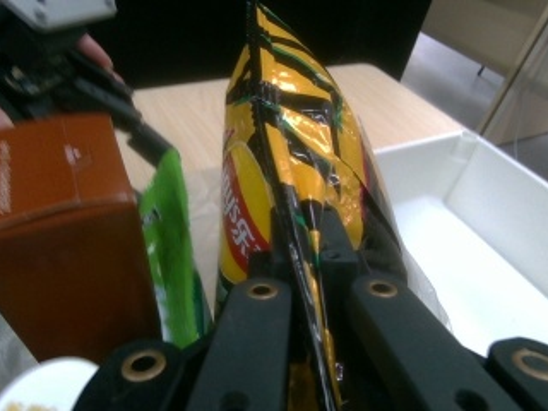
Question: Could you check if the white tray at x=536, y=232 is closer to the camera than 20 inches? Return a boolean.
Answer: true

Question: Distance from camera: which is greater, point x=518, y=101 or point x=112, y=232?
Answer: point x=518, y=101

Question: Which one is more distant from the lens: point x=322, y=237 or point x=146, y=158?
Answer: point x=146, y=158

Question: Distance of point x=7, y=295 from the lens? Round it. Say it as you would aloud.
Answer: four inches

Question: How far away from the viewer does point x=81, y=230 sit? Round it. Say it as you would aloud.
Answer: four inches

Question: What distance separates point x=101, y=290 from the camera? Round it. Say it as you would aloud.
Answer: five inches

